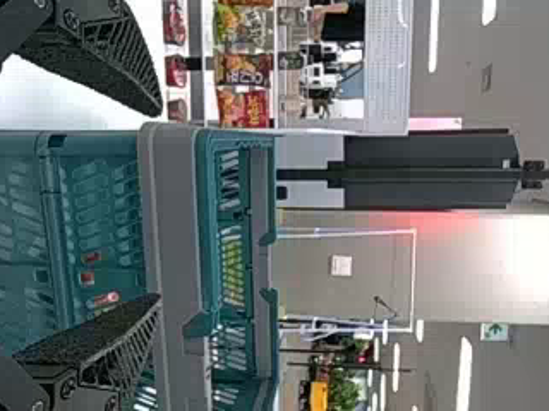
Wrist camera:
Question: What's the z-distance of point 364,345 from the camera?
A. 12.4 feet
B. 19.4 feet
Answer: B. 19.4 feet

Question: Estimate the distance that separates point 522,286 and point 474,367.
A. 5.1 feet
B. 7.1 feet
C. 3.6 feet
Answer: B. 7.1 feet

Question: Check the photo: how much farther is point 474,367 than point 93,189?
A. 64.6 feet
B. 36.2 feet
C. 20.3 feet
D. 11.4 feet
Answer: D. 11.4 feet

